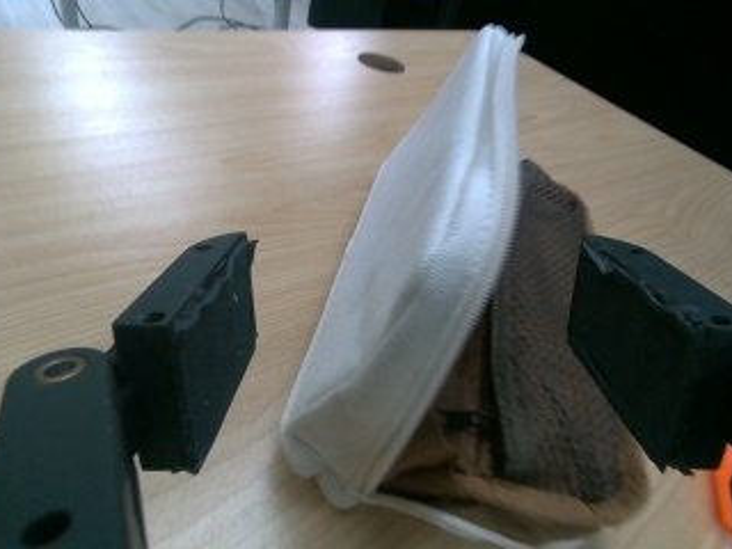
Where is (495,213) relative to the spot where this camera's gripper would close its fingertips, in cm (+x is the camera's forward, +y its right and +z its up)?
(0.4, 1.7, 1.6)

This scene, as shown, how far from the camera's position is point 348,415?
0.431ft

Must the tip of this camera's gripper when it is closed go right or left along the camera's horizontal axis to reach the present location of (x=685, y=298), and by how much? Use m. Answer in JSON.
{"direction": "right", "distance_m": 0.037}

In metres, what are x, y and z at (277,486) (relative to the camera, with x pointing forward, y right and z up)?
(0.173, -0.030, -0.074)

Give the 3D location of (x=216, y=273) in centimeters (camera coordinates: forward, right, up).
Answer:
(9.0, -2.7, 0.0)

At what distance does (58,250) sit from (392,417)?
18.7cm

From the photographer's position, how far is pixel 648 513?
194mm

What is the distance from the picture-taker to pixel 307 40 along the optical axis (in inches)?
19.85

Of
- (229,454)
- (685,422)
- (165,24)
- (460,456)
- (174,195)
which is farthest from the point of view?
(165,24)

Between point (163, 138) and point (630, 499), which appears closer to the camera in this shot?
point (630, 499)

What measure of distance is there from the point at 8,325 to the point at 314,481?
0.13 metres

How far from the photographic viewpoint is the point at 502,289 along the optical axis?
0.634ft

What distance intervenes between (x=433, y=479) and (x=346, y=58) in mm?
439

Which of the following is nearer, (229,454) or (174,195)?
(229,454)

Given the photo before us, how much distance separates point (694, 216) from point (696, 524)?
29.5 cm

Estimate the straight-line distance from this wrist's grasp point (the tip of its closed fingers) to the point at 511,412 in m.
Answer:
0.07

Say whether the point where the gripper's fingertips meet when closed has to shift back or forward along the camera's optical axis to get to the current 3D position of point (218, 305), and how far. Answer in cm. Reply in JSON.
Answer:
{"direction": "back", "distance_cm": 2.5}

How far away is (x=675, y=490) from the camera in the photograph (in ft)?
0.67

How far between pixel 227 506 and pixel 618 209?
0.35 meters

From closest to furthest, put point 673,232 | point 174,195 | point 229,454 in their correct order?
point 229,454
point 174,195
point 673,232

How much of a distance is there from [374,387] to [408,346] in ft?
0.05

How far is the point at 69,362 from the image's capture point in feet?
0.24

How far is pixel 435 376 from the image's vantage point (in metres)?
0.12

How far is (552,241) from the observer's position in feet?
0.77

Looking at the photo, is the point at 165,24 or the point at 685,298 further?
the point at 165,24

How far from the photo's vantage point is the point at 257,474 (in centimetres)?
17.4

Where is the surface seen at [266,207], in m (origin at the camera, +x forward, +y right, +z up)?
(0.288, -0.057, 0.039)
